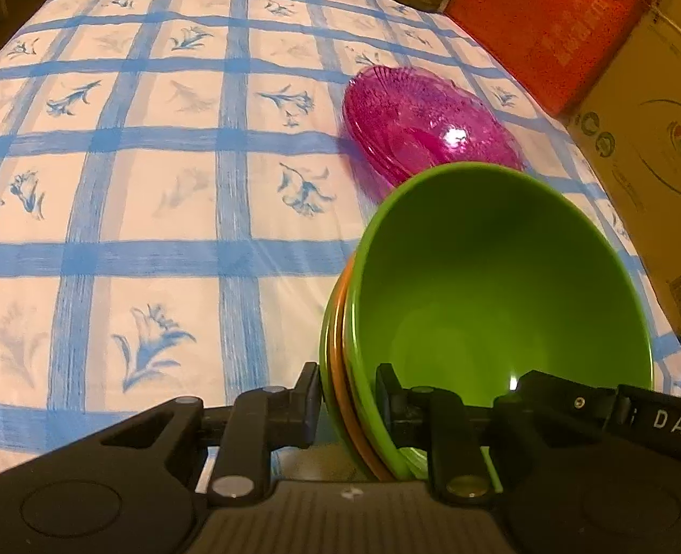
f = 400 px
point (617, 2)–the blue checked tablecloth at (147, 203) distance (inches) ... 26
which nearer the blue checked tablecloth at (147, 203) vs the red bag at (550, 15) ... blue checked tablecloth
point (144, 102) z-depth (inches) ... 12
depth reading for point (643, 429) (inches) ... 4
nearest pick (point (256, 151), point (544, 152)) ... point (256, 151)
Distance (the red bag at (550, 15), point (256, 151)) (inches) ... 21
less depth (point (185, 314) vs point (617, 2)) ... point (185, 314)
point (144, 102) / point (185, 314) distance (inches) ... 9
